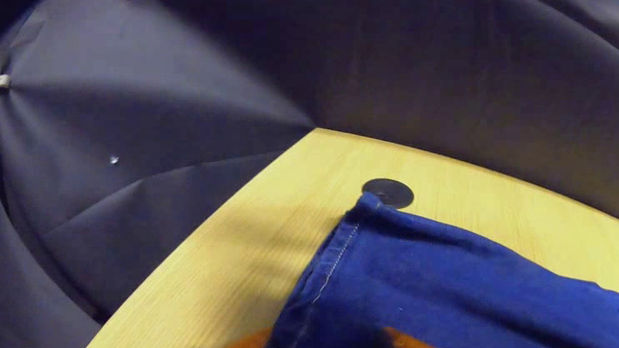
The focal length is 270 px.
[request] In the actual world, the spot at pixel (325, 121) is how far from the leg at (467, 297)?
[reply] Somewhere around 0.323 m.
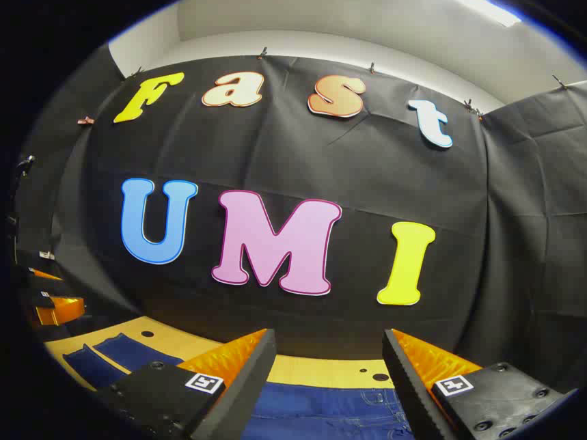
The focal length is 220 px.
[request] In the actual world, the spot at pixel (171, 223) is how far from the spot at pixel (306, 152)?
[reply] Somewhere around 0.503 m.
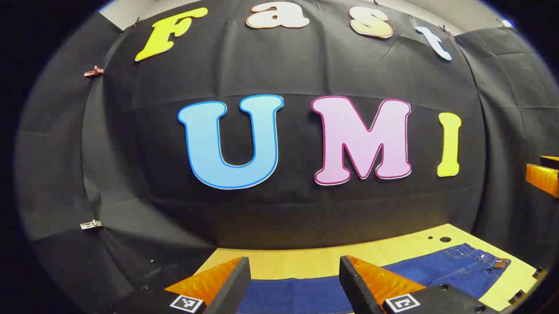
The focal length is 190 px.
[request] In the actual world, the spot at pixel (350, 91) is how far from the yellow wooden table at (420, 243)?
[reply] Somewhere around 0.743 m.
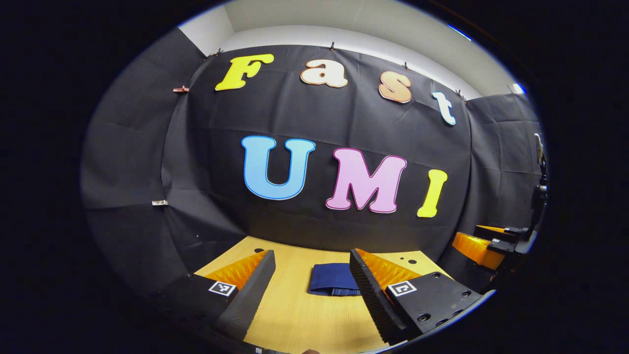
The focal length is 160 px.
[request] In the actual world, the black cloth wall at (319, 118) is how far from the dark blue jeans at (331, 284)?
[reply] Somewhere around 0.763 m.
